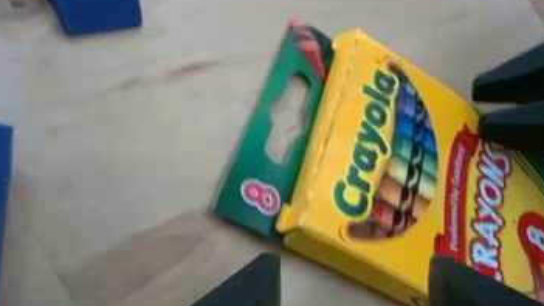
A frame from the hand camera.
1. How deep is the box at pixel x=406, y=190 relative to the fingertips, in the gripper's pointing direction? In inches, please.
1.4
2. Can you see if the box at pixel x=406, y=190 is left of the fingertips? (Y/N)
N
